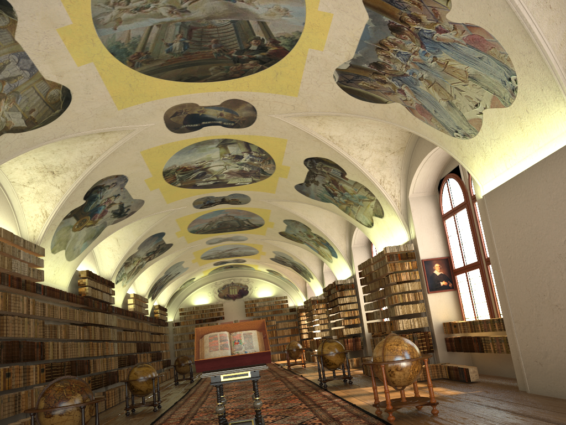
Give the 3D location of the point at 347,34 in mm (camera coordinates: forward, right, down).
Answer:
(9249, 1215, -3539)

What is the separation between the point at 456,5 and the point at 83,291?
585 inches

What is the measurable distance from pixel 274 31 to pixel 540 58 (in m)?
4.72

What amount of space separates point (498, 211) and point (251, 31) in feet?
19.8

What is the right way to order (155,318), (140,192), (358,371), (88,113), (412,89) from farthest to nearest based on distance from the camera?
(155,318) > (358,371) > (140,192) > (88,113) > (412,89)

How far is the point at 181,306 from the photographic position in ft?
126

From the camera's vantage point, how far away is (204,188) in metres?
18.6

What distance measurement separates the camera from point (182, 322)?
3746 cm

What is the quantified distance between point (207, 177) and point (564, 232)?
12.1 meters

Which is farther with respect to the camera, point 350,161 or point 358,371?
point 358,371

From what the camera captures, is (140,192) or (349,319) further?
(349,319)

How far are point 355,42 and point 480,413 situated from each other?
6.97 meters

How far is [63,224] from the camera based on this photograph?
570 inches

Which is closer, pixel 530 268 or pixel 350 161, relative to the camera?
pixel 530 268

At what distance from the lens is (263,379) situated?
2056cm

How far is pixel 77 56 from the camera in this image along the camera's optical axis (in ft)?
29.8

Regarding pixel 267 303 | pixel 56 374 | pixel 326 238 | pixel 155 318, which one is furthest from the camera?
pixel 267 303

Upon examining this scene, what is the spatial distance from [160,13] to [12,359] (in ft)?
26.8

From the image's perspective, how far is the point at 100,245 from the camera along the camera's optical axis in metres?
20.7

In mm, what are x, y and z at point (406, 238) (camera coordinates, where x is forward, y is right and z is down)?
(15082, 3802, 489)

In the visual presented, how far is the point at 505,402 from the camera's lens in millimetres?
8757

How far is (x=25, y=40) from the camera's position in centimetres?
814

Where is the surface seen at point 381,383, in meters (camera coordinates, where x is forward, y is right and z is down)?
(14.17, 2.85, 4.65)
